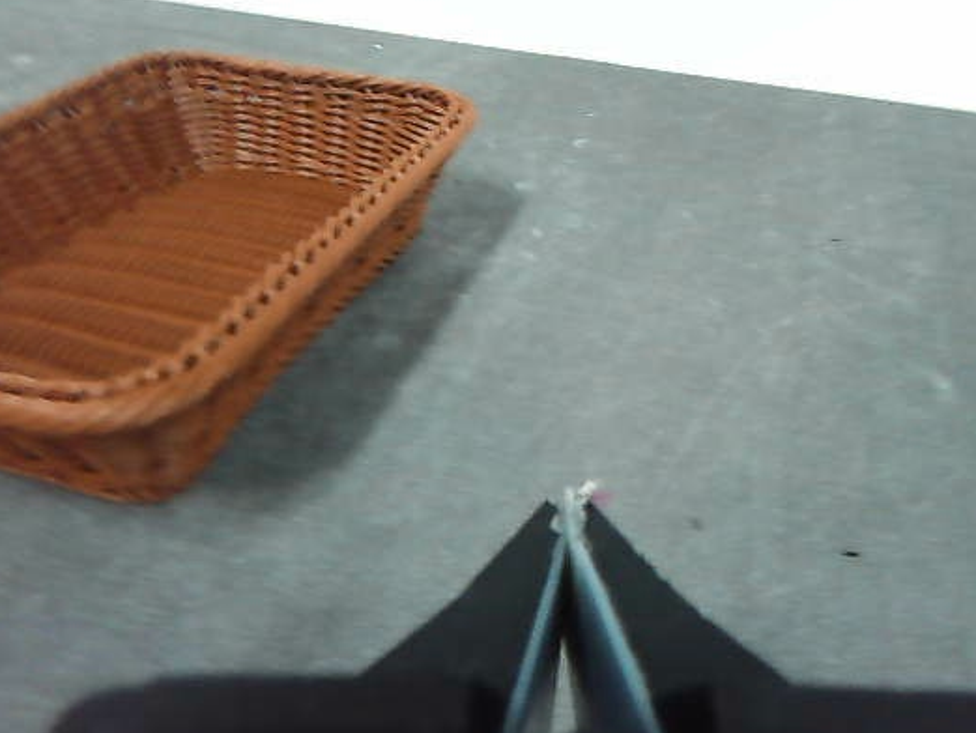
Q: Camera view: the basket located at [178, 214] left or right of the gripper? Use a full sentence.
A: The basket located at [178, 214] is positioned to the gripper's left.
Q: Forward distance along the gripper's pointing direction, fingertips to the basket located at [178, 214]? No need to be exact. Use a full sentence.
A: Looking down the gripper's axis, the fingertips are behind the basket located at [178, 214] by 30 cm.
